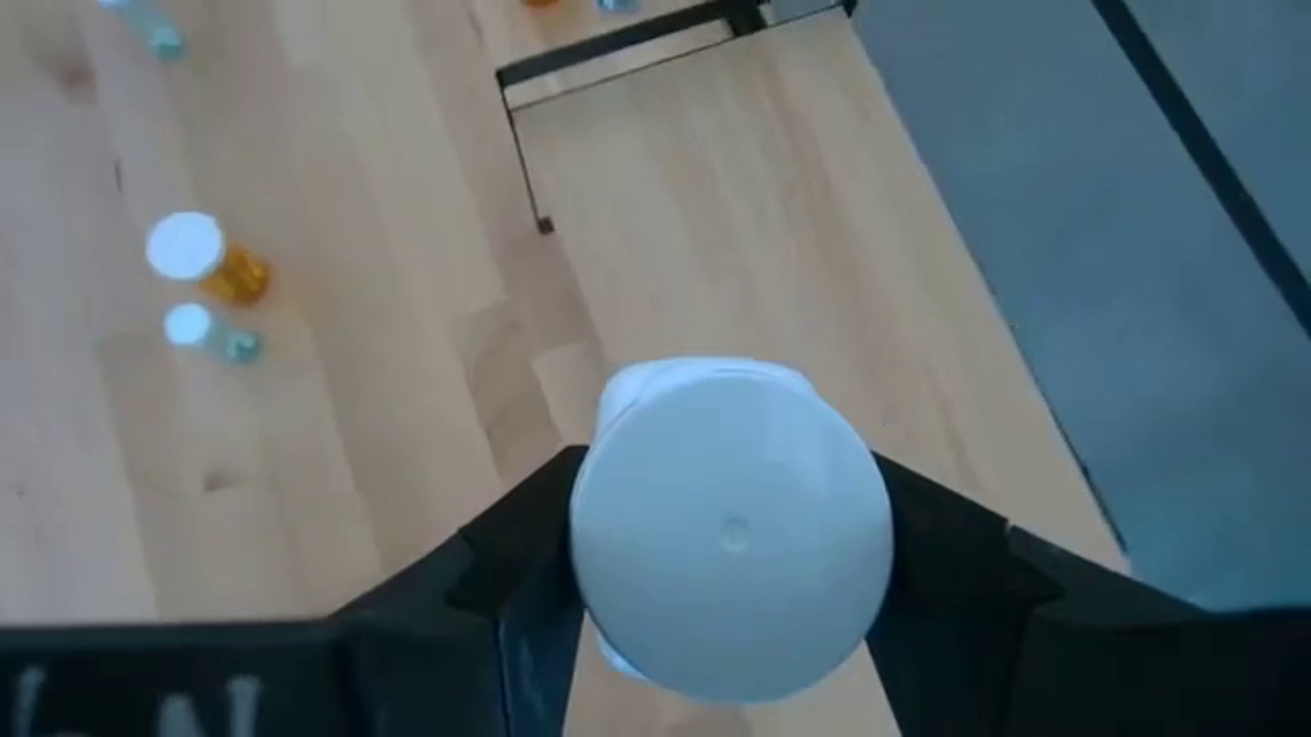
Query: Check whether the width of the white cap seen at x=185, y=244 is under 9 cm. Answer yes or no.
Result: yes
